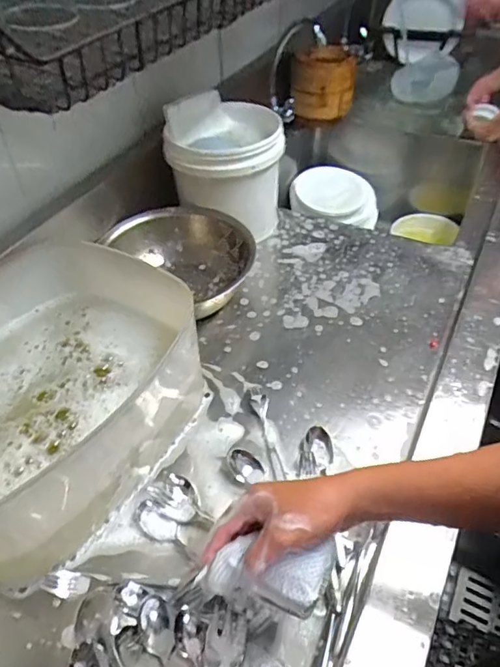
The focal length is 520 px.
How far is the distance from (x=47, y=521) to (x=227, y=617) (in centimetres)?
22.8

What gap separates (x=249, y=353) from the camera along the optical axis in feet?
2.710

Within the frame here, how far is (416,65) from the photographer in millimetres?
1783

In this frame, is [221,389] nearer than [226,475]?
No

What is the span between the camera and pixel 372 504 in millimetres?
451

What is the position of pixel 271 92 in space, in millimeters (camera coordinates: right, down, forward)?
(49, -556, 1199)

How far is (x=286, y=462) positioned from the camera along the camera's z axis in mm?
681

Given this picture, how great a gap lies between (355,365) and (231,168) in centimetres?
40.1

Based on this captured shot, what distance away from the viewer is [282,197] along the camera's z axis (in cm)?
141.6

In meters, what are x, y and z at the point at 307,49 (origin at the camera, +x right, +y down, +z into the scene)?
(0.135, -0.667, 1.220)

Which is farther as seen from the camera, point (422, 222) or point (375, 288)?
point (422, 222)

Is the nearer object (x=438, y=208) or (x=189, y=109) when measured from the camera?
(x=189, y=109)

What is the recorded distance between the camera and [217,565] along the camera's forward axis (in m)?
0.475

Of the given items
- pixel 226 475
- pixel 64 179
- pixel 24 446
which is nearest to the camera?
pixel 24 446

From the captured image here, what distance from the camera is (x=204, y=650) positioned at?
0.521m

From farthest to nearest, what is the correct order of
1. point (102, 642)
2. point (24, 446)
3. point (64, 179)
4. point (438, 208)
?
point (438, 208) → point (64, 179) → point (24, 446) → point (102, 642)

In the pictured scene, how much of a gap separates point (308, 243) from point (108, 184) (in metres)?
0.425

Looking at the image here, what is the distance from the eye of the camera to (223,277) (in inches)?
38.12

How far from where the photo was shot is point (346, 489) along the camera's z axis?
17.94 inches

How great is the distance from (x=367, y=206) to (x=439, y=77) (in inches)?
22.57

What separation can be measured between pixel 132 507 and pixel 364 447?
310 mm

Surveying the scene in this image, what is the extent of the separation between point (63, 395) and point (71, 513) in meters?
0.146

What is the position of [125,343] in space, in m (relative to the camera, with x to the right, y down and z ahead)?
(-0.173, 0.014, 0.724)
